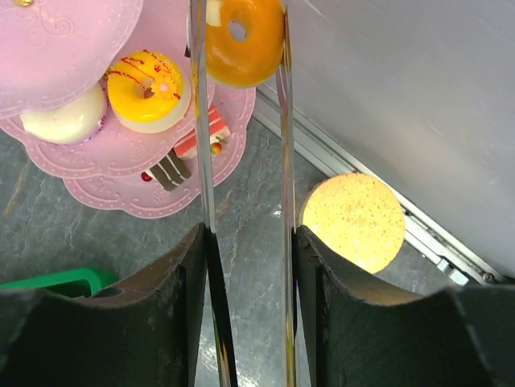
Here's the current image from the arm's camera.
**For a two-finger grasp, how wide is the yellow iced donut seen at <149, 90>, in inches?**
That'd be about 2.5 inches.

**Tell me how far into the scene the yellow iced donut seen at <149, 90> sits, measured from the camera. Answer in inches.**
Maybe 10.0 inches.

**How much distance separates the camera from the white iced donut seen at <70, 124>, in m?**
Maybe 0.252 meters.

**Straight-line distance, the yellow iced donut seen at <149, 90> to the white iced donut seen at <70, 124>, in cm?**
Looks like 6.9 centimeters.

